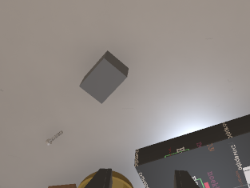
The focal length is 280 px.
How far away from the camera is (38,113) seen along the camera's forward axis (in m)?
0.35

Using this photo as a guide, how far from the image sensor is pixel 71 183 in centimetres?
39.8

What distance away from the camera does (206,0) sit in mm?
279

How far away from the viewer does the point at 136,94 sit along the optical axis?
331 millimetres

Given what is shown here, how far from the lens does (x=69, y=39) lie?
308mm

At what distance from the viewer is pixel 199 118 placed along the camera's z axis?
1.111 feet

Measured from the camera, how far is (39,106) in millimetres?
348

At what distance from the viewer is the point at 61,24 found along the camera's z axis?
0.30 meters

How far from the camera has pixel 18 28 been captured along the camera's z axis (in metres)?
0.31
